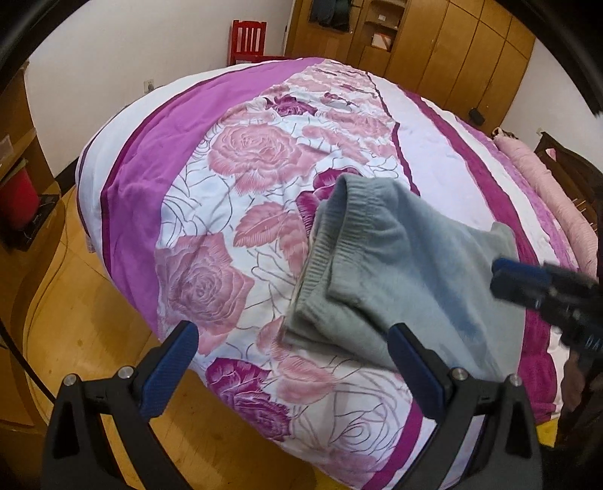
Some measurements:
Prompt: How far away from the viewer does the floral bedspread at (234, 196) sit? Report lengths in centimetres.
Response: 20.9

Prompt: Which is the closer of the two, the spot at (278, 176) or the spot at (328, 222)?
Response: spot at (328, 222)

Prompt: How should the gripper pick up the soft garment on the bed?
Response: Pinch a thick fold of the fabric gently and lift slowly, without catching the bedspread underneath.

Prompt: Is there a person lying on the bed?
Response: No, nobody is lying there.

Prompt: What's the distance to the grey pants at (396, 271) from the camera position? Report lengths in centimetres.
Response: 18.1

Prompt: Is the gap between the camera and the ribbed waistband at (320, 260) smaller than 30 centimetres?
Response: yes

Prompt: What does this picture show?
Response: A grey-blue garment lies folded over on a bed with a rose-patterned bedspread, with gripper jaws in front and a wooden cabinet in the background.

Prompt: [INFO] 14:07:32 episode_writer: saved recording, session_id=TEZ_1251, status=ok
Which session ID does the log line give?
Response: The session ID is TEZ_1251.

